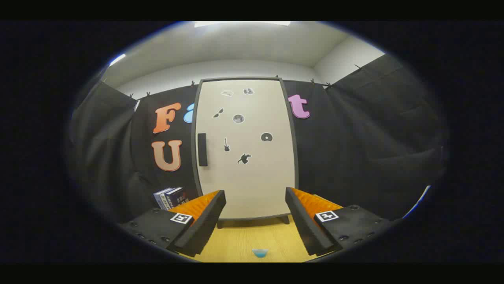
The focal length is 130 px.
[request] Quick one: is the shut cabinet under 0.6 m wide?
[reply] yes
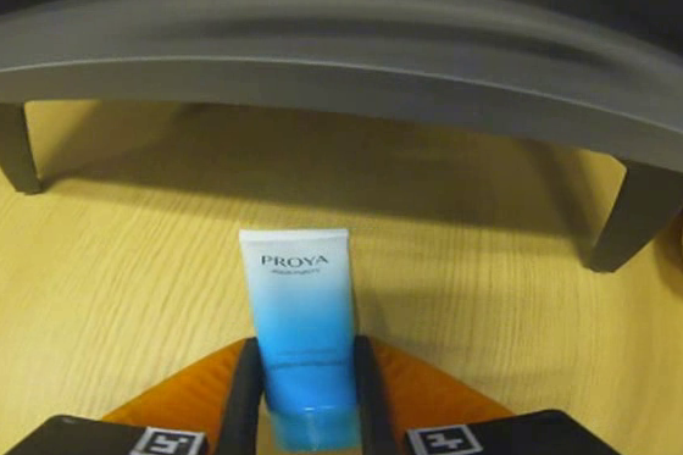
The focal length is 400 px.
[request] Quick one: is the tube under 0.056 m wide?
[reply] yes
